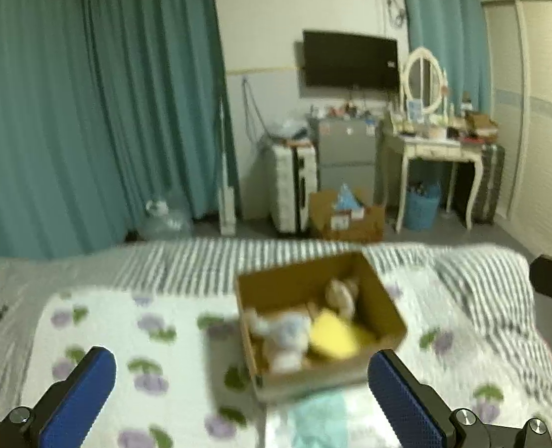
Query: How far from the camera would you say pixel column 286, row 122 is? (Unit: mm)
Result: 1895
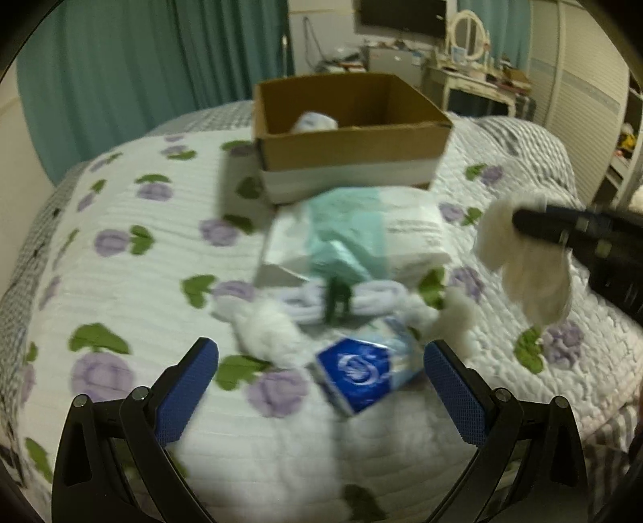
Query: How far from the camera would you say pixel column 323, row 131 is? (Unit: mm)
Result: 200
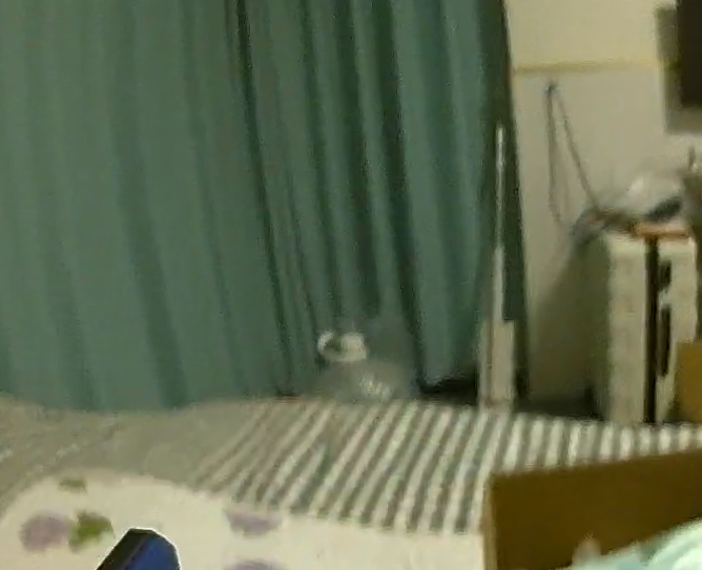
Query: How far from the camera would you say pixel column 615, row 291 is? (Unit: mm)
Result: 1667
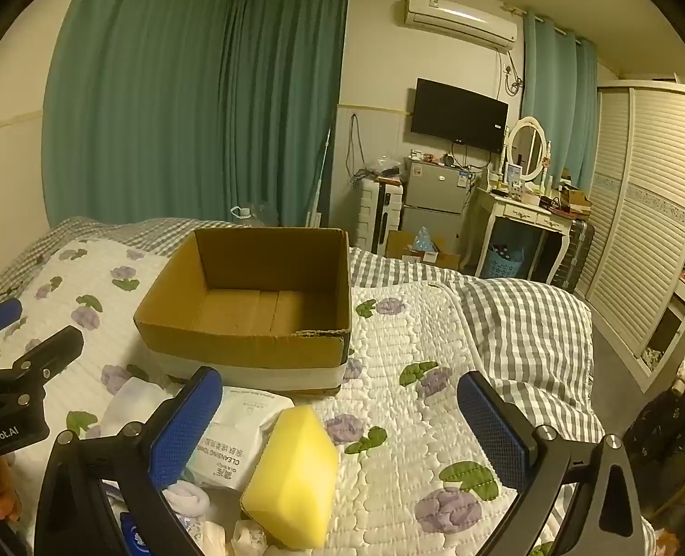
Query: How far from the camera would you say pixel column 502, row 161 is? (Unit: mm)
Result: 1769
